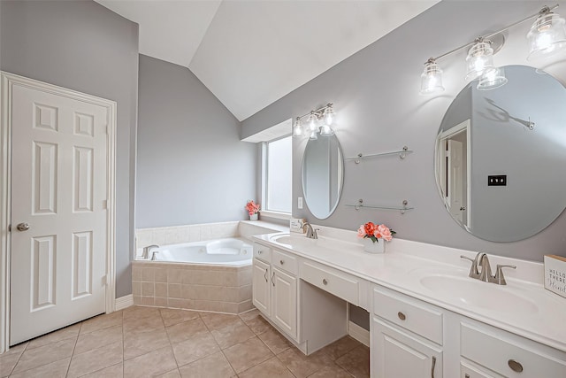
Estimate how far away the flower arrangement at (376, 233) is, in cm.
171.1
